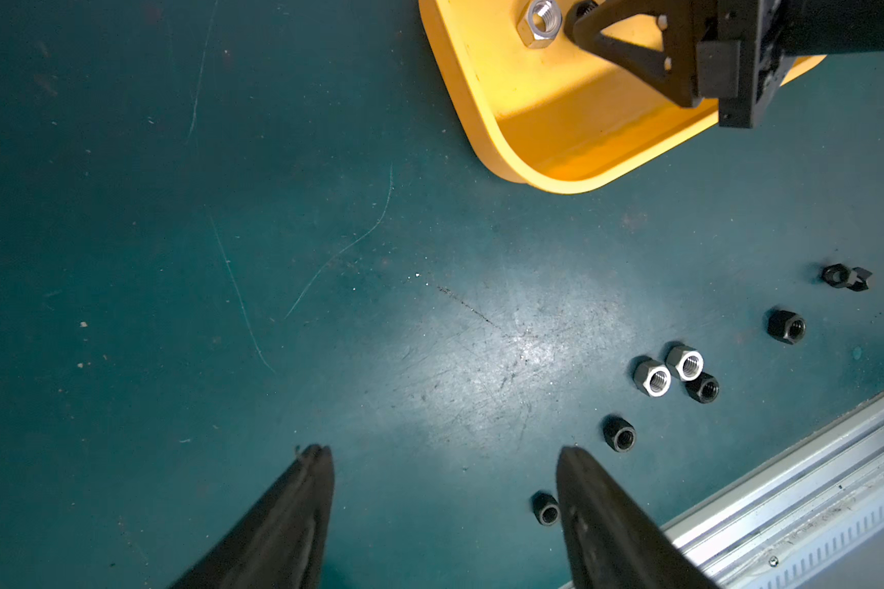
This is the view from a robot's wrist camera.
* **fingertip advance needed to reach the silver nut at (538,27):** 201 millimetres
* **jaw alignment to the silver nut at (538,27):** 60 millimetres to the right / 119 millimetres up
* **the small black nut at (705,387) offset from gripper (L/R):** 221 millimetres to the right
* **TCP approach distance the small black nut at (705,387):** 157 millimetres
